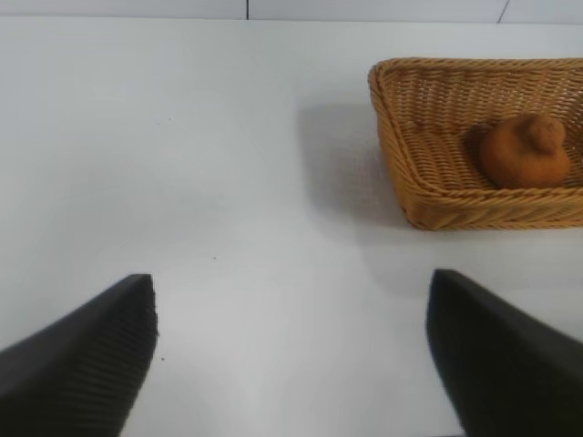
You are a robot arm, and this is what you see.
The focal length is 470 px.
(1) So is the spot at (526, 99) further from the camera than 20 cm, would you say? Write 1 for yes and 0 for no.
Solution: 1
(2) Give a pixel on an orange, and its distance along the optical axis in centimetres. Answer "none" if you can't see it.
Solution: (525, 149), 45.9 cm
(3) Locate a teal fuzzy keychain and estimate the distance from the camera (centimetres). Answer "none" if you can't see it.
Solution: none
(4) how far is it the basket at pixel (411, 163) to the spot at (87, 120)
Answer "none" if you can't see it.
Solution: 35.1 cm
